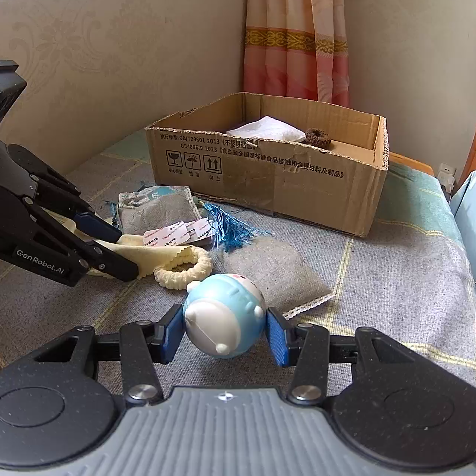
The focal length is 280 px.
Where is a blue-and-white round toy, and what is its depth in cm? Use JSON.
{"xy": [223, 307], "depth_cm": 12.4}
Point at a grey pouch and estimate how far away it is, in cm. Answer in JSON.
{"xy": [289, 285], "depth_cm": 19.3}
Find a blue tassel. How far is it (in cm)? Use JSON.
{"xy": [231, 233], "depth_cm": 23.6}
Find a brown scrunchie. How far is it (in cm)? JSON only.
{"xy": [316, 137], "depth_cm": 36.7}
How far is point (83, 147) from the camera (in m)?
0.41
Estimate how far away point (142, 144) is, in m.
0.44
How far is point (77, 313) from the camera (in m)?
0.20
